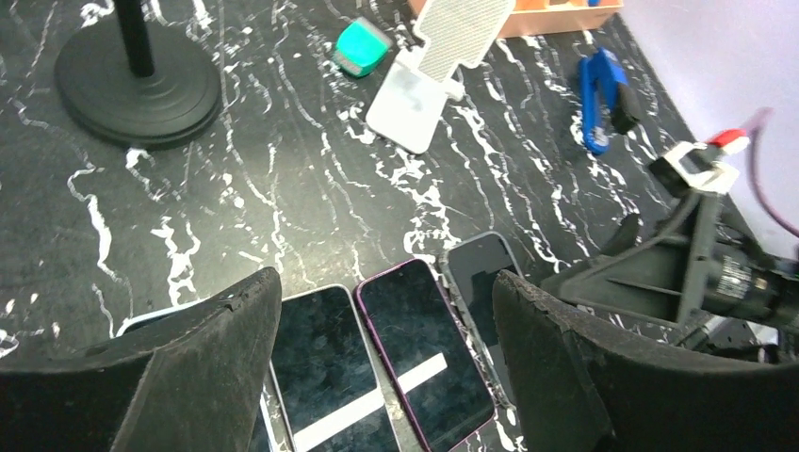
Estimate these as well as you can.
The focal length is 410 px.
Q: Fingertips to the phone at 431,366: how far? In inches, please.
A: My estimate: 8 inches.
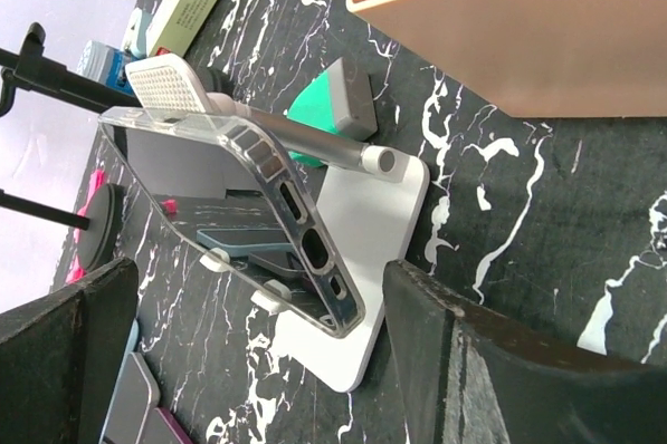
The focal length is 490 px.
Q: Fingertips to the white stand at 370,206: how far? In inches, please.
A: My estimate: 4 inches.
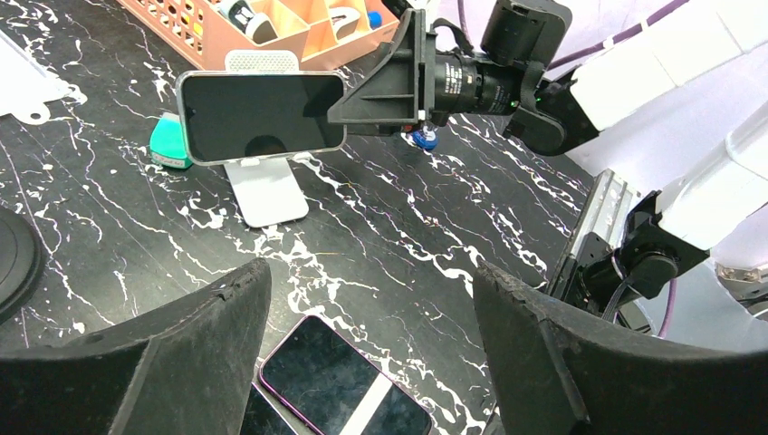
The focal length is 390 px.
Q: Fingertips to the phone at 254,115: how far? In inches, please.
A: My estimate: 10 inches.
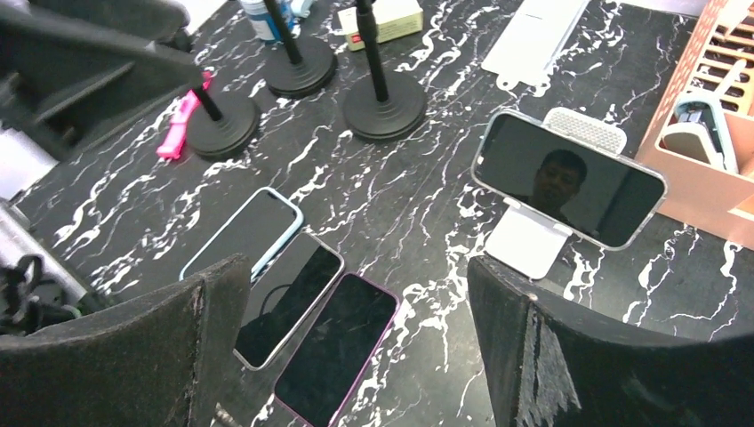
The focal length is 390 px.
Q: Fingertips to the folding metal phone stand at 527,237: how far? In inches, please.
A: My estimate: 12 inches.
